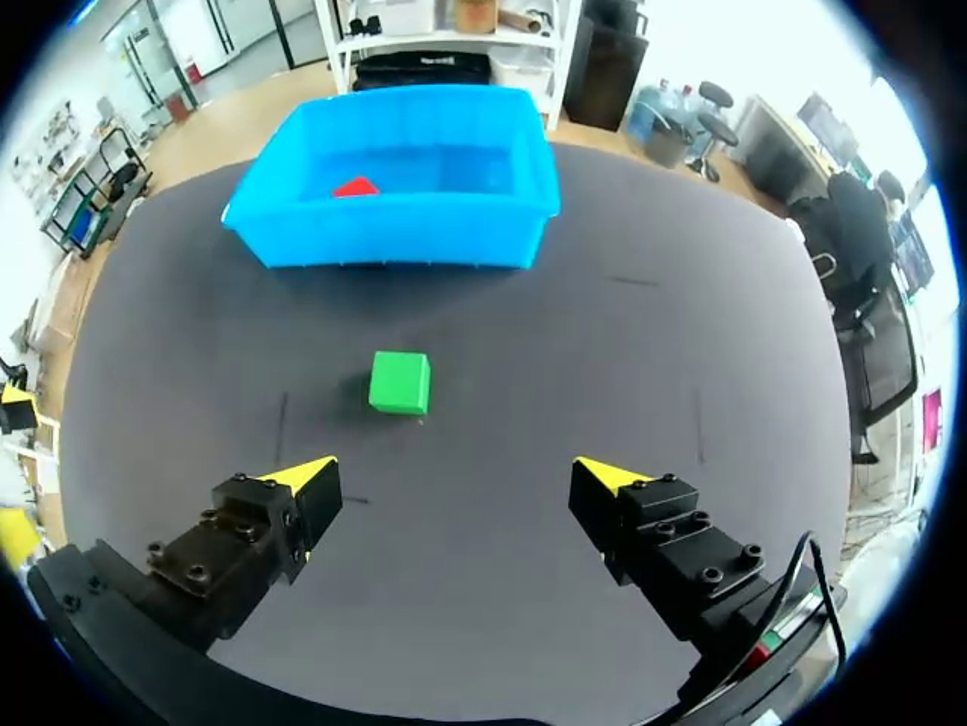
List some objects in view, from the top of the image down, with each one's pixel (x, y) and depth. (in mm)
blue plastic bin: [431, 173], 262 mm
red block: [358, 186], 214 mm
green cube: [399, 381], 171 mm

